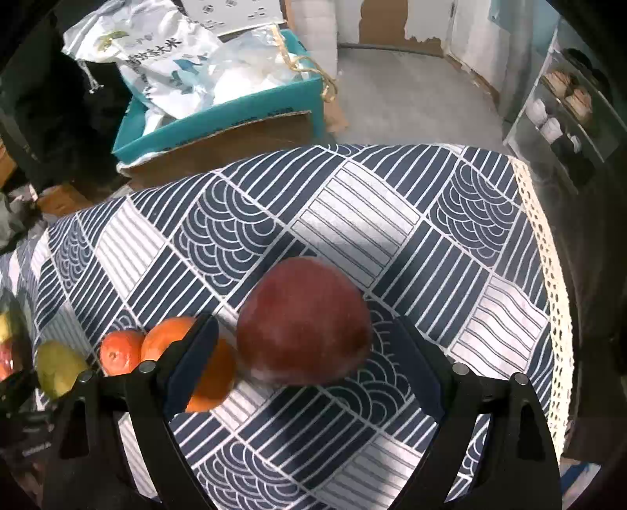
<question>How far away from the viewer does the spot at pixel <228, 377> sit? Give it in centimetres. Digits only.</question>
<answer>12.4</answer>
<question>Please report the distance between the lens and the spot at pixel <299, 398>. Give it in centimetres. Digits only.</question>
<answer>14.2</answer>
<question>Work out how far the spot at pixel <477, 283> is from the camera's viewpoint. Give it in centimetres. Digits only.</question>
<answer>14.5</answer>
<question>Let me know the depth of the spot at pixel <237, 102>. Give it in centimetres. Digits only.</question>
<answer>27.1</answer>
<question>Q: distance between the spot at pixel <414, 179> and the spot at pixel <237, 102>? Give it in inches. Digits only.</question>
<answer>9.8</answer>
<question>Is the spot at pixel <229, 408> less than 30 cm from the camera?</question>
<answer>Yes.</answer>
